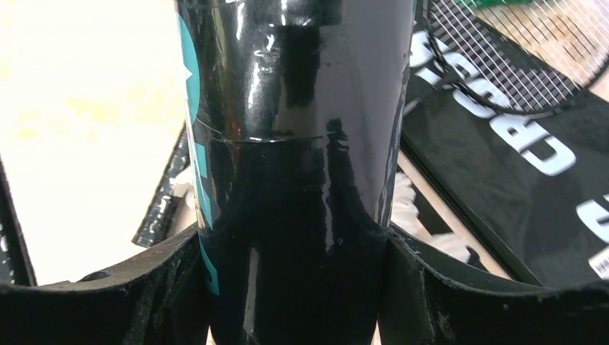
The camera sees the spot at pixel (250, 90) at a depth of 64 millimetres.
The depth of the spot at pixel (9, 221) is 291 millimetres.
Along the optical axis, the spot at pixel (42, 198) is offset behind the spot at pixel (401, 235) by 187 millimetres.
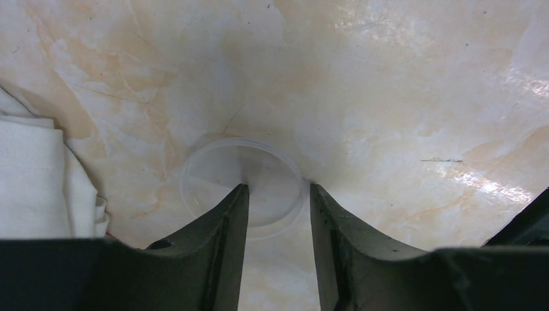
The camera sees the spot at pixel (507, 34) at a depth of 105 millimetres.
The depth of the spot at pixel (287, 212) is 161 millimetres.
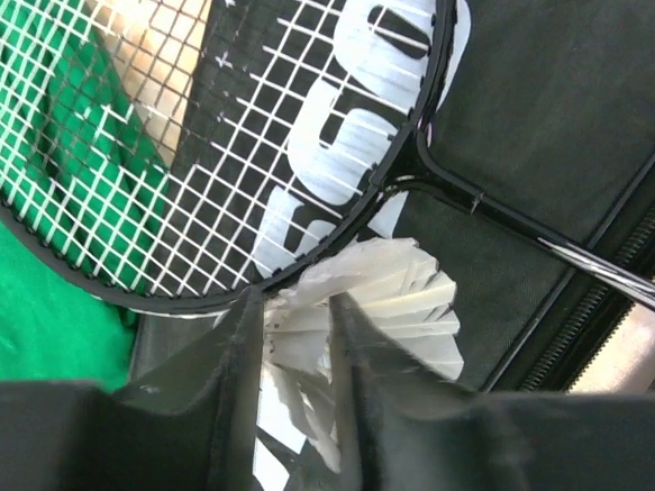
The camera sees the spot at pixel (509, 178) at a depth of 155 millimetres.
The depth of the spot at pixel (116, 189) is 184 millimetres.
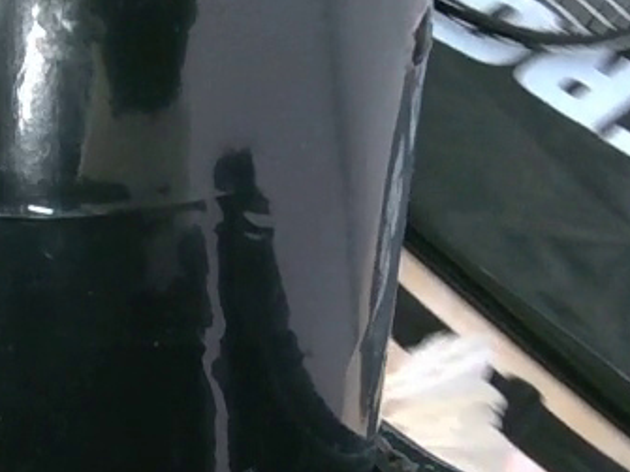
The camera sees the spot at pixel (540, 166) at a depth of 359 millimetres.
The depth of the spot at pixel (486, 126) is 362 millimetres.
